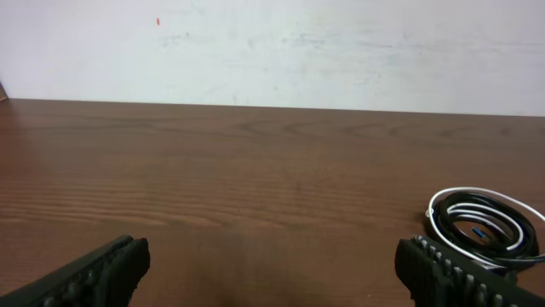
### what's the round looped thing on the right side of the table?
it looks like a coiled cable, with black and white loops.

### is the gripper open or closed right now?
it's open, with its two fingers spread well apart.

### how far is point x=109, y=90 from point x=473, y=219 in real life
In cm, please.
68.6 cm

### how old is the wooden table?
can't tell that from a photo.

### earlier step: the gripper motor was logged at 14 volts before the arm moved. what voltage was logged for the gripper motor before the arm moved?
it was logged at 14 volts.

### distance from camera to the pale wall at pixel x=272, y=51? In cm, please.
55.5 cm

